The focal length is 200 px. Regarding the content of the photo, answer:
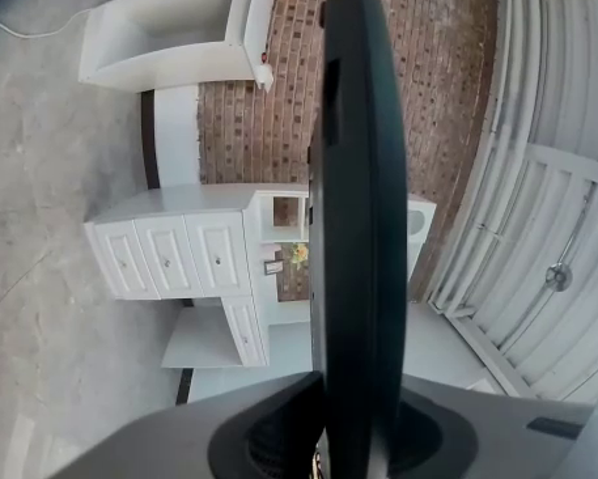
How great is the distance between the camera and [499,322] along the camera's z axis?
120.3cm

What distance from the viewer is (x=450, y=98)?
3.518 feet

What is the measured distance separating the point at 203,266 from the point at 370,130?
2.765ft

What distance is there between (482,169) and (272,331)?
235.3 centimetres

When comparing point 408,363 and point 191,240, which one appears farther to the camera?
point 408,363

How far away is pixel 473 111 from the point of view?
110.3 centimetres

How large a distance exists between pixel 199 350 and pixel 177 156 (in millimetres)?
1232

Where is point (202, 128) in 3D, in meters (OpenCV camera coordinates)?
(-0.587, -0.658, 1.107)

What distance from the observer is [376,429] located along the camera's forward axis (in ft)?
0.156

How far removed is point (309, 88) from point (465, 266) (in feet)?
6.241

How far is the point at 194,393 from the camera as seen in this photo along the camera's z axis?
118.1 cm

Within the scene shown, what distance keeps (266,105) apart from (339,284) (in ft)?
4.345

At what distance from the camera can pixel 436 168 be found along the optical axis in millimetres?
1316

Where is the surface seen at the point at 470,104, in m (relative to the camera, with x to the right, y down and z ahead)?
(1.270, -1.159, 1.076)

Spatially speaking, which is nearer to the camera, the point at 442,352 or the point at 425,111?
the point at 425,111

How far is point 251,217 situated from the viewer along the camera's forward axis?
2.750 ft

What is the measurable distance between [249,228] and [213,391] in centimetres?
130.8

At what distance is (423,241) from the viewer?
123.1 cm

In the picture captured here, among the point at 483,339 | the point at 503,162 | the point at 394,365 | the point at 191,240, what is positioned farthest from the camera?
the point at 483,339

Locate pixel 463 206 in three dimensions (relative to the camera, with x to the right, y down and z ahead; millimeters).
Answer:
(1485, -365, 1435)

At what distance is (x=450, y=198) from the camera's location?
4.712 feet

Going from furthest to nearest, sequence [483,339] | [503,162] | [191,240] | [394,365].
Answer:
[483,339] → [503,162] → [191,240] → [394,365]

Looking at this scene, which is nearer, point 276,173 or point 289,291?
point 276,173
